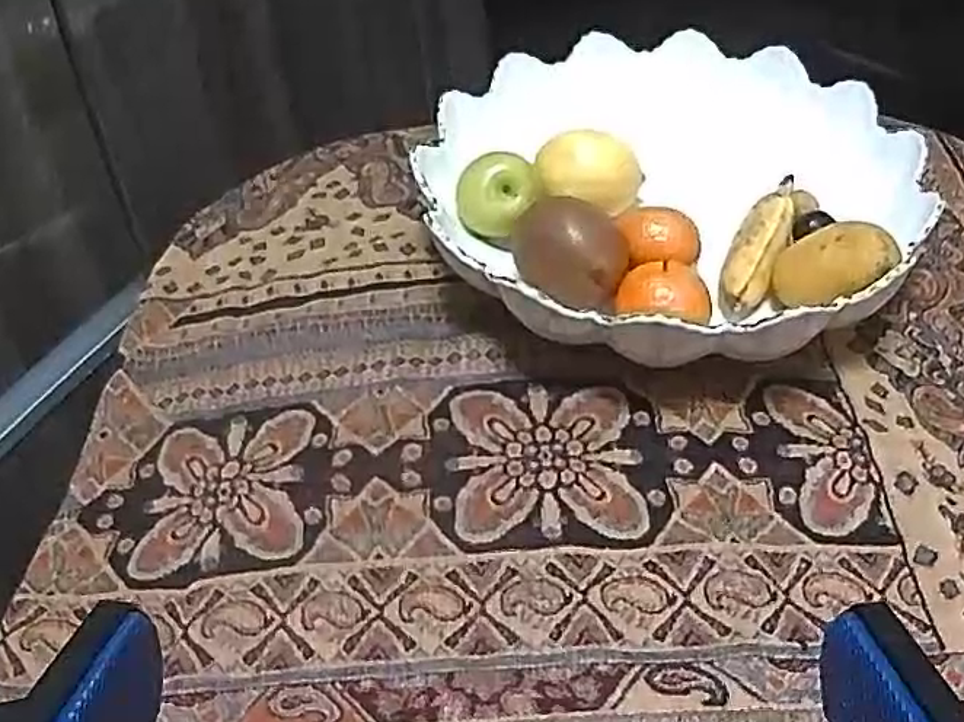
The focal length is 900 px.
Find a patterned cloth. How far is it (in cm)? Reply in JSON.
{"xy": [503, 543], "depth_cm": 36.9}
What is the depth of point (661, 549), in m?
0.359
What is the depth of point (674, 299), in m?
0.414
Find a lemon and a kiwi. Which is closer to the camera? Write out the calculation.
Lemon: at (590, 168), depth ≈ 48.0 cm
Kiwi: at (571, 252), depth ≈ 42.4 cm
Depths: 42.4 < 48.0
Closer: kiwi
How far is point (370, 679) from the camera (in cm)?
32.6
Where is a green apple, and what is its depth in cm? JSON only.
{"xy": [498, 189], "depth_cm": 46.9}
